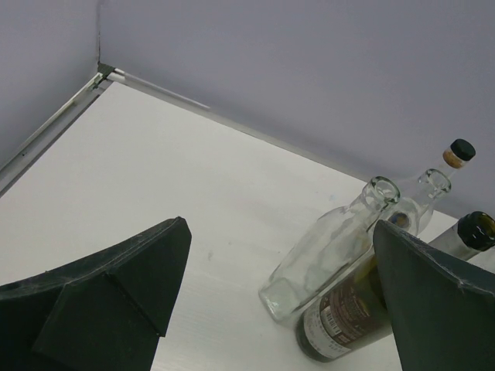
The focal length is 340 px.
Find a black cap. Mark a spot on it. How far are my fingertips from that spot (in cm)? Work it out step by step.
Where the fingertips would meet: at (279, 226), depth ≈ 14.9 cm
Black cap: at (462, 148), depth ≈ 39.1 cm
Forward = object depth - fingertip depth = 39.1 - 14.9 = 24.2 cm
Right of the fingertips ≈ 20.6 cm
Down from the fingertips ≈ -6.4 cm
Total distance = √(forward² + right² + down²) = √(24.2² + 20.6² + (-6.4)²) = 32.4 cm
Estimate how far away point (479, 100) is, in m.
0.57
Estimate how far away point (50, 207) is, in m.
0.42
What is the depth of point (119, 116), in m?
0.55
